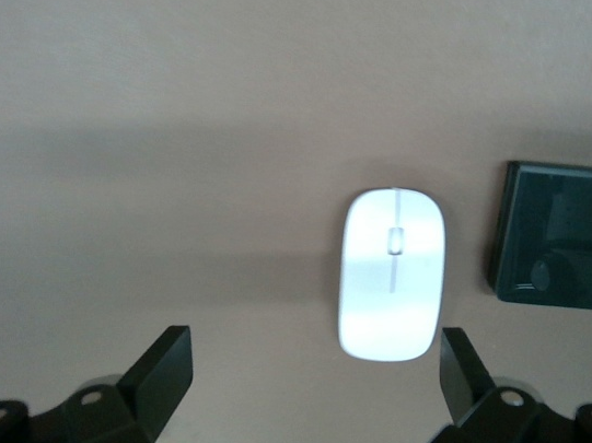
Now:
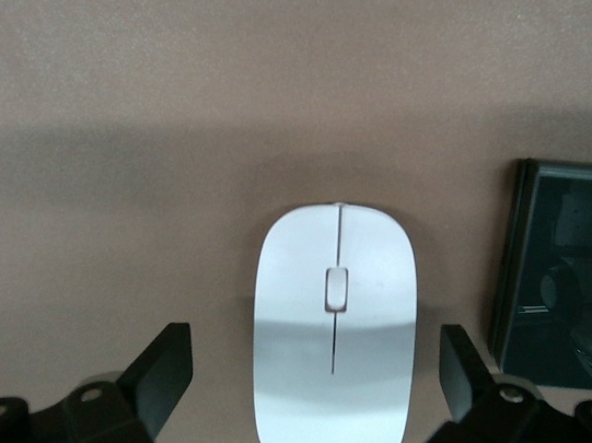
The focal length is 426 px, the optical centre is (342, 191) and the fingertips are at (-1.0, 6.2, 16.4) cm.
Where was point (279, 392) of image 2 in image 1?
[358, 305]
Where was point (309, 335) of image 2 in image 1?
[377, 268]
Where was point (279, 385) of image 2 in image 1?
[358, 301]
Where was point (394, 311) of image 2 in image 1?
[431, 255]
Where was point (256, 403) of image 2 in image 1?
[343, 312]
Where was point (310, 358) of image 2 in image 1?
[378, 283]
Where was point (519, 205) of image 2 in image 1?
[508, 189]
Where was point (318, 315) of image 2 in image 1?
[383, 256]
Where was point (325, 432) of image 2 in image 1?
[386, 330]
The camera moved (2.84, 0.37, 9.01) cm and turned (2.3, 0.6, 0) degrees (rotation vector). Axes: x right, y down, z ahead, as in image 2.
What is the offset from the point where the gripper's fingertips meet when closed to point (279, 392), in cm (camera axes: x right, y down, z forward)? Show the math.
In image 1: (358, 305)
Lens distortion: small
Corrected for the turn = (358, 305) rotated by (-2.3, -0.6, 0) degrees = (354, 323)
Parallax in x = 354 − 279 = 75 px
Pixels from centre = 354 − 342 = 12 px
Depth = (focal length × move right − pixels from centre × move ahead) / parallax = (426 × 2.84 − 12 × 9.01) / 75 = (1209.84 − 108.12) / 75 = 1101.72 / 75 = 14.7 cm
Right of the camera = (x − centre x) × depth / focal length = (279 − 342) × 14.7 / 426 = -2.2 cm
Down from the camera = (y − centre y) × depth / focal length = (392 − 191) × 14.7 / 426 = 6.9 cm
Offset = (right, down, depth) − fingertips = (-2.2, 6.9, 14.7) − (-1.0, 6.2, 16.4) = (-1.2, 0.7, -1.7) cm
If I closed now, would that point be between the fingertips? yes
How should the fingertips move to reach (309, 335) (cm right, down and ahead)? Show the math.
In image 1: (377, 268)
Lens distortion: small
Corrected for the turn = (377, 268) rotated by (-2.3, -0.6, 0) degrees = (373, 286)
Parallax in x = 373 − 309 = 64 px
Pixels from centre = 373 − 342 = 31 px
Depth = (focal length × move right − pixels from centre × move ahead) / parallax = (426 × 2.84 − 31 × 9.01) / 64 = (1209.84 − 279.31) / 64 = 930.53 / 64 = 14.5 cm
Right of the camera = (x − centre x) × depth / focal length = (309 − 342) × 14.5 / 426 = -1.1 cm
Down from the camera = (y − centre y) × depth / focal length = (335 − 191) × 14.5 / 426 = 4.9 cm
Offset = (right, down, depth) − fingertips = (-1.1, 4.9, 14.5) − (-1.0, 6.2, 16.4) = (-0.1, -1.3, -1.9) cm
If I closed now, would that point be between the fingertips? maybe
